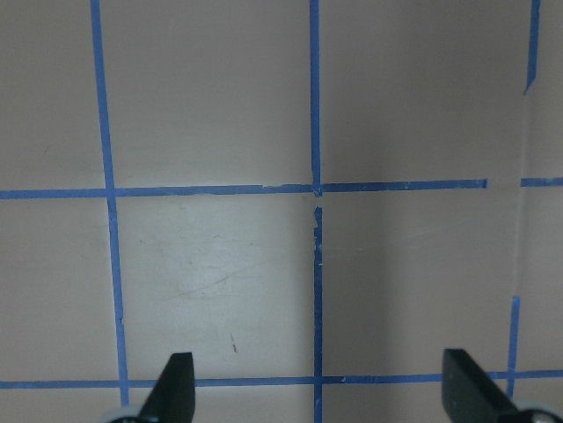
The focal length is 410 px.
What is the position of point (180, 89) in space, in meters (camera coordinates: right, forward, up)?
(-0.115, 0.455, 0.138)

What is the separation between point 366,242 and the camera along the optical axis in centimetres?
48.2

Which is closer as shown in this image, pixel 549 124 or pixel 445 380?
pixel 445 380

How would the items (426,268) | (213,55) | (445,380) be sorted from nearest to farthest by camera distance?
(445,380) → (213,55) → (426,268)

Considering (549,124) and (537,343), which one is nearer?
(549,124)

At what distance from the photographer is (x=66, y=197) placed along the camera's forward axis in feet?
1.55

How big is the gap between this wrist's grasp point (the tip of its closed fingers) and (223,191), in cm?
33.3

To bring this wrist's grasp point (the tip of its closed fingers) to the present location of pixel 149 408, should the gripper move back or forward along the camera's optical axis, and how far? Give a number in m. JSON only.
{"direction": "back", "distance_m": 0.049}

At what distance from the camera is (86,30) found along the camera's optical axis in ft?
1.46

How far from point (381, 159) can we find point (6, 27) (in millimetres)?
439

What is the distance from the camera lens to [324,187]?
47.3cm

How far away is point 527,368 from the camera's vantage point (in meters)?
0.51

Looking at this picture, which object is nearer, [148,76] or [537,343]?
[148,76]

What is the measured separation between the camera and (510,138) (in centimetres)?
46.6

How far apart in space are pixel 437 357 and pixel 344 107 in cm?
32.4

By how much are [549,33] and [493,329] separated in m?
0.35

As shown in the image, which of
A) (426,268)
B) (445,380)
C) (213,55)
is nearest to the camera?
(445,380)

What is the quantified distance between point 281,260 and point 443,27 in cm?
31.7

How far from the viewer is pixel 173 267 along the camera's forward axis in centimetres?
48.5

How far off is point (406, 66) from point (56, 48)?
0.39 m

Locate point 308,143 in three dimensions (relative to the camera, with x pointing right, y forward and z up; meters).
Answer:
(0.028, 0.465, 0.080)

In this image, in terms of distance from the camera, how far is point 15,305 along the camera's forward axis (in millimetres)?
489

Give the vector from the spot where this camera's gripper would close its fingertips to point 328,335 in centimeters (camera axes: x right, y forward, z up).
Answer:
(4.2, 33.9, -9.2)

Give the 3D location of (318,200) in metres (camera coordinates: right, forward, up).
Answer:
(0.041, 0.475, 0.015)

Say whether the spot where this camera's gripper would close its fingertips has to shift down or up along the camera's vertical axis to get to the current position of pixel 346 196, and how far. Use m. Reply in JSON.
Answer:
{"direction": "up", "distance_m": 0.077}

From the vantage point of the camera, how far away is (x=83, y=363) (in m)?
0.50
